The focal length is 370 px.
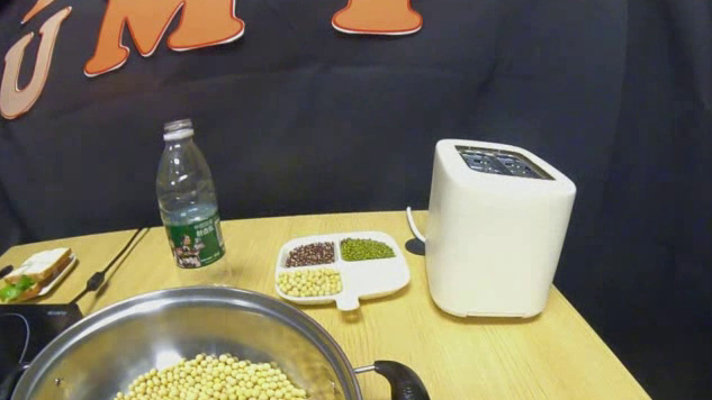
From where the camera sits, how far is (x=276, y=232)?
1.771 feet

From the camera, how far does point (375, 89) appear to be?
625mm

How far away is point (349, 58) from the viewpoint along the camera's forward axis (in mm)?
604

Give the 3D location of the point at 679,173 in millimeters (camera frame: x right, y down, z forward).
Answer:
(589, -99, 475)

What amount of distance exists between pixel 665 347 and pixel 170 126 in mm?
908

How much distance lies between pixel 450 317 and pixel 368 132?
1.401 feet

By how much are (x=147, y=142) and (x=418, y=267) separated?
22.07 inches

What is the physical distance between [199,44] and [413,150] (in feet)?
1.54

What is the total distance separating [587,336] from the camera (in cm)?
28.0

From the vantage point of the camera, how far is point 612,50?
21.53 inches

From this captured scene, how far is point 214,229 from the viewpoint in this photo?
13.60 inches

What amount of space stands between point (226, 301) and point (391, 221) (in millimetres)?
345

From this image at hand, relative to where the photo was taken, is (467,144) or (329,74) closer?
(467,144)

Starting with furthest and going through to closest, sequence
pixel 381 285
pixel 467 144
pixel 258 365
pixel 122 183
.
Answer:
pixel 122 183 > pixel 467 144 > pixel 381 285 > pixel 258 365

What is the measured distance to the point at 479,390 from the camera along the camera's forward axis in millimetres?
231

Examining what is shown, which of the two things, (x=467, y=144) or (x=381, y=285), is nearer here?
(x=381, y=285)

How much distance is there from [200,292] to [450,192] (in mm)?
233

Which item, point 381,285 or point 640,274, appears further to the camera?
point 640,274

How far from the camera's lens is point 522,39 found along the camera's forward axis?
579mm

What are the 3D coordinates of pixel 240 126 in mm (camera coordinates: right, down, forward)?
(-214, -159, 628)

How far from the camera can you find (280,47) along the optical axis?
1.928ft

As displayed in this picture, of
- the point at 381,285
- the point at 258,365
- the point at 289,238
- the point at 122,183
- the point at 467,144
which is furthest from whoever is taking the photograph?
the point at 122,183

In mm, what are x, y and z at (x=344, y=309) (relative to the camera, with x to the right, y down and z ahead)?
(-13, 116, 325)
